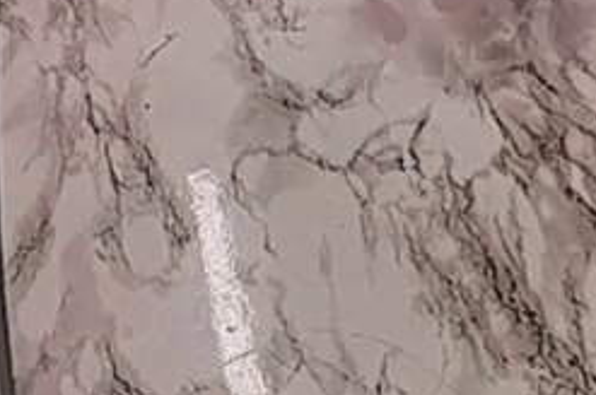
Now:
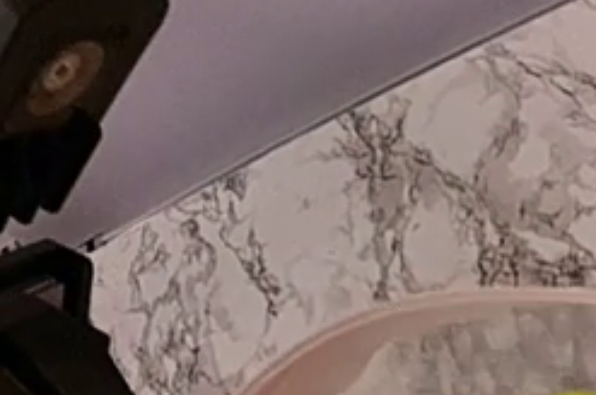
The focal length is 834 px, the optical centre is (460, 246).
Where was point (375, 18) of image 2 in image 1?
out of view
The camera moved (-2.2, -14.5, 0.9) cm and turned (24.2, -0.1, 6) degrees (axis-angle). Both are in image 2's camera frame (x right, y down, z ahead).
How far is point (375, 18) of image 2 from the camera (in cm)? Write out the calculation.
In image 1: out of view, so can't triangulate
Depth ≈ 76.7 cm
